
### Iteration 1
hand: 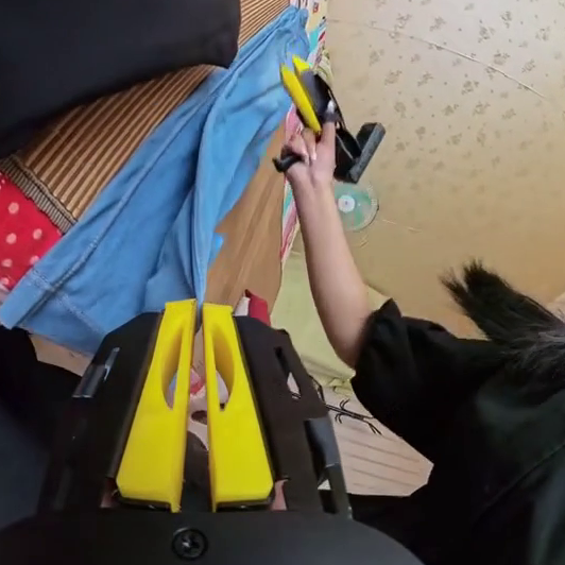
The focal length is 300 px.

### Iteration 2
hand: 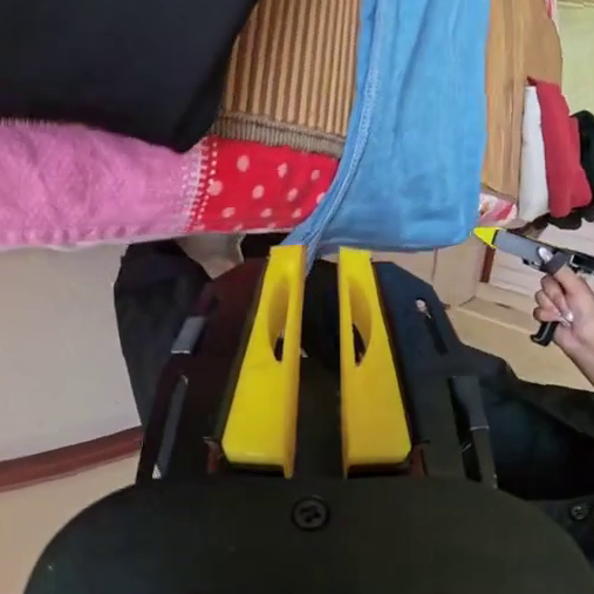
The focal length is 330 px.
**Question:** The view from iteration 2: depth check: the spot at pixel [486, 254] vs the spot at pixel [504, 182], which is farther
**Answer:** the spot at pixel [486, 254]

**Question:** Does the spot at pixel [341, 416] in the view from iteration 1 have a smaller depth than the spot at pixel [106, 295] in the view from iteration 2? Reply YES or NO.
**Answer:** NO

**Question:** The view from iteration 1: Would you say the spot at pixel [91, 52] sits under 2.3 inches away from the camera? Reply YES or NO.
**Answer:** NO

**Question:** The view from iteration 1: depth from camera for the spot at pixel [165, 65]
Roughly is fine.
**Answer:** roughly 8 inches

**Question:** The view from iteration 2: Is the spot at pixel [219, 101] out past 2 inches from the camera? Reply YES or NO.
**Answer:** YES

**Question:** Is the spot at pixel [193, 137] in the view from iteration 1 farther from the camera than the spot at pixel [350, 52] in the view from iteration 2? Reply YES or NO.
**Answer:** YES

